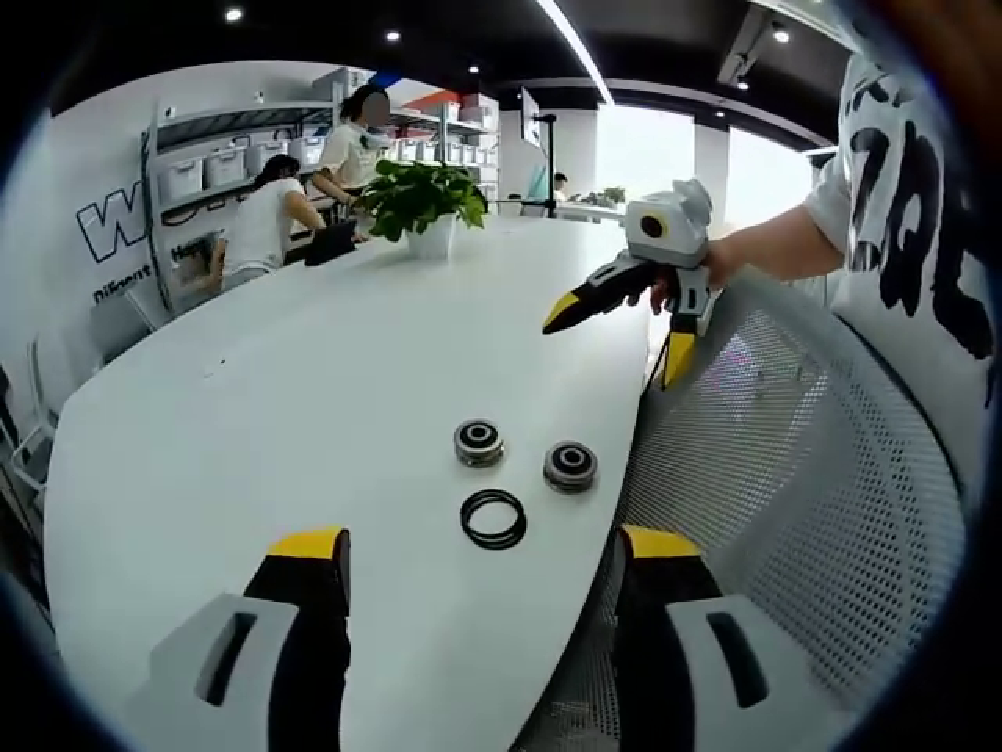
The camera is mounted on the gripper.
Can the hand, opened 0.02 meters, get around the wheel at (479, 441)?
no

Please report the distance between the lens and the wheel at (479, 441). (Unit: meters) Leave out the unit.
0.269

